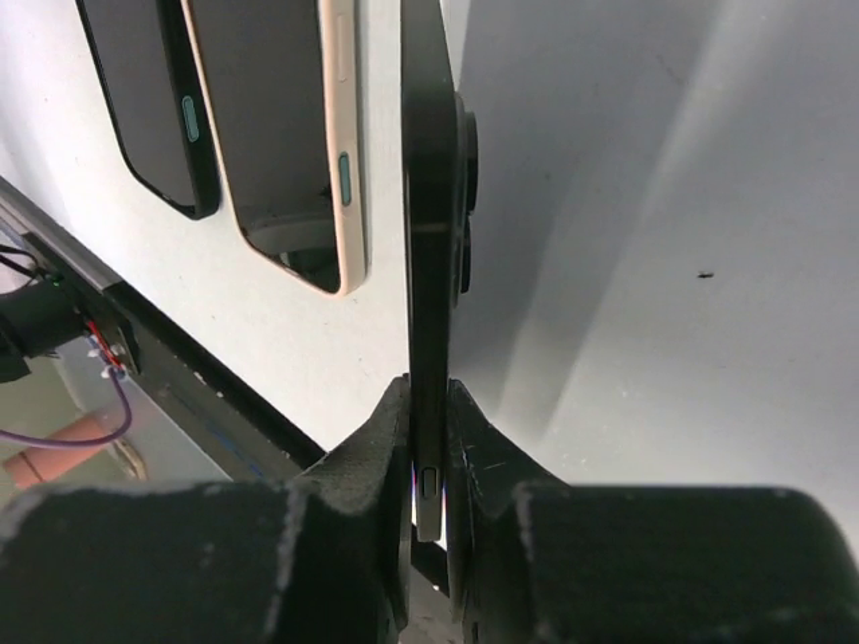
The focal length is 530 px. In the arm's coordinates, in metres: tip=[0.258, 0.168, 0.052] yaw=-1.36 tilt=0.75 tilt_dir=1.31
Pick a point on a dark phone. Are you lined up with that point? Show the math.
Dark phone: at (138, 36)
Where the gripper would land, going straight down: (506, 326)
Error right in the picture ≈ -0.174 m
Error up in the picture ≈ 0.080 m
Picture right, in the arm's axes = (cos(yaw), sin(yaw)) = (cos(-1.36), sin(-1.36)) = (0.209, -0.978)
Picture up, in the arm's axes = (-sin(yaw), cos(yaw)) = (0.978, 0.209)
Move = error right × picture right + error up × picture up = -0.174 × (0.209, -0.978) + 0.080 × (0.978, 0.209) = (0.042, 0.187) m
Target = tip + move = (0.258, 0.168) + (0.042, 0.187) = (0.300, 0.355) m
Distance to move = √(0.042² + 0.187²) = 0.192 m
Lined up (within 0.02 m)? 0.192 ≥ 0.02, so no
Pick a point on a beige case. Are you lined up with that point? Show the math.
Beige case: at (353, 228)
Where the gripper would land, going straight down: (506, 326)
Error right in the picture ≈ -0.064 m
Error up in the picture ≈ 0.021 m
Picture right, in the arm's axes = (cos(yaw), sin(yaw)) = (cos(-1.36), sin(-1.36)) = (0.209, -0.978)
Picture up, in the arm's axes = (-sin(yaw), cos(yaw)) = (0.978, 0.209)
Move = error right × picture right + error up × picture up = -0.064 × (0.209, -0.978) + 0.021 × (0.978, 0.209) = (0.007, 0.067) m
Target = tip + move = (0.258, 0.168) + (0.007, 0.067) = (0.265, 0.235) m
Distance to move = √(0.007² + 0.067²) = 0.067 m
Lined up (within 0.02 m)? 0.067 ≥ 0.02, so no
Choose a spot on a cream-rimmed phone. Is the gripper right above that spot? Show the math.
Cream-rimmed phone: at (275, 61)
Where the gripper would land, going straight down: (506, 326)
Error right in the picture ≈ -0.084 m
Error up in the picture ≈ 0.076 m
Picture right, in the arm's axes = (cos(yaw), sin(yaw)) = (cos(-1.36), sin(-1.36)) = (0.209, -0.978)
Picture up, in the arm's axes = (-sin(yaw), cos(yaw)) = (0.978, 0.209)
Move = error right × picture right + error up × picture up = -0.084 × (0.209, -0.978) + 0.076 × (0.978, 0.209) = (0.057, 0.098) m
Target = tip + move = (0.258, 0.168) + (0.057, 0.098) = (0.315, 0.266) m
Distance to move = √(0.057² + 0.098²) = 0.113 m
Lined up (within 0.02 m)? 0.113 ≥ 0.02, so no
